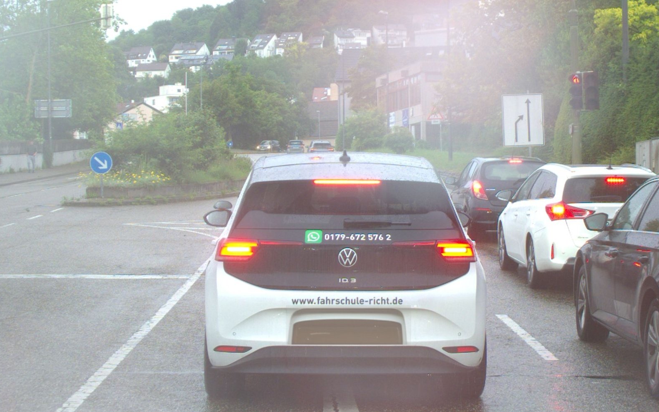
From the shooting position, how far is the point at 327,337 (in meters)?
8.36

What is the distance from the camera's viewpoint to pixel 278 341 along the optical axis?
8.32 meters

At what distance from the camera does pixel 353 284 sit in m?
8.31

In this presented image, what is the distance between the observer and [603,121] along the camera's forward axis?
3578 centimetres

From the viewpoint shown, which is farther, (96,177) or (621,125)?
(96,177)

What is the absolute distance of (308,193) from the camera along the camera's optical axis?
8493mm

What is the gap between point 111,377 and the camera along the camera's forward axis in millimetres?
9904

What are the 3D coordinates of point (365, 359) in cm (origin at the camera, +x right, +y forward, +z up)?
(21, 828, -89)

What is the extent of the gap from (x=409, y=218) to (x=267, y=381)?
1.26 m

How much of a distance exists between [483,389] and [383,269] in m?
0.93

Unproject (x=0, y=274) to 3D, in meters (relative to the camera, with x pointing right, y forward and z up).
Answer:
(-4.10, 17.75, -0.85)

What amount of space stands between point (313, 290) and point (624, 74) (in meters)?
28.3

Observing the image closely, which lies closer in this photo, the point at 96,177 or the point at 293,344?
the point at 293,344

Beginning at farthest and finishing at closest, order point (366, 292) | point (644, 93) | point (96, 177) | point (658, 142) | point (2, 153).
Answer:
point (2, 153)
point (96, 177)
point (644, 93)
point (658, 142)
point (366, 292)

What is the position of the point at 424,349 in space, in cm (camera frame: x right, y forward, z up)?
(55, 829, -83)

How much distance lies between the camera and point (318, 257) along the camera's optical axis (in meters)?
8.35

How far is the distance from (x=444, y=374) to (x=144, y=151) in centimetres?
3303

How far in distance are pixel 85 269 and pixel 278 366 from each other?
35.0ft

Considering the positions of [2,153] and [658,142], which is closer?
[658,142]

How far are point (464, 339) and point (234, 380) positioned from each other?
4.48 feet

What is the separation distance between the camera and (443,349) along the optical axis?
8.32 metres

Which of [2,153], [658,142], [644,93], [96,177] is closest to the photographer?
[658,142]

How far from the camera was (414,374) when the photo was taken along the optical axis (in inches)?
326
